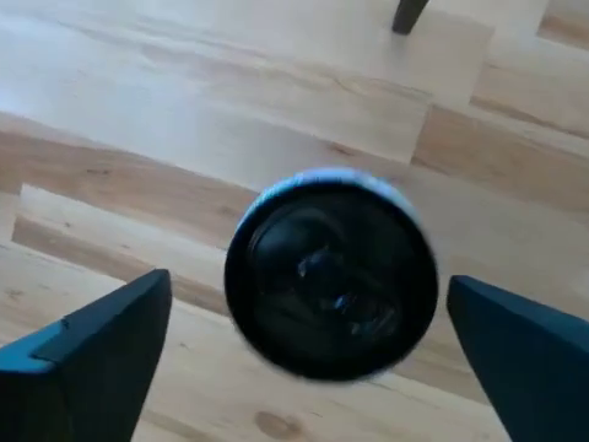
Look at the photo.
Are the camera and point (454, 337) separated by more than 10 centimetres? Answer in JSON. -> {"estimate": true}
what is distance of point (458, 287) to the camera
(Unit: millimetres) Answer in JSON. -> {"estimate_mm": 104}
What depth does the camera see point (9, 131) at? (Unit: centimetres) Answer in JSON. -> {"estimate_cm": 26.8}
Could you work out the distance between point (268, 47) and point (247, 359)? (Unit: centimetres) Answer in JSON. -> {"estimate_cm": 20.5}
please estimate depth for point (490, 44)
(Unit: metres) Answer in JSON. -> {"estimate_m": 0.236}
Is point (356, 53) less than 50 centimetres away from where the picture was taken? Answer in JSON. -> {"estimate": true}
